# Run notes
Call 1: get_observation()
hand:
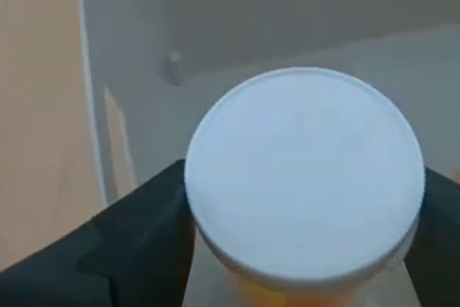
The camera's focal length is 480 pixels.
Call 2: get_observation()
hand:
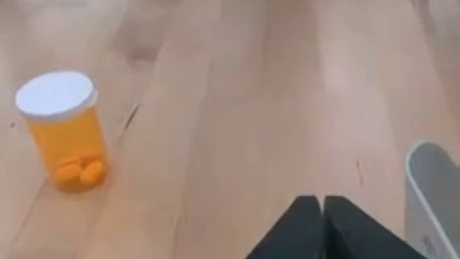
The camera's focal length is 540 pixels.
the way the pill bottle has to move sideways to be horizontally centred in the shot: right.
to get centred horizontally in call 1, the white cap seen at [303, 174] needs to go left.
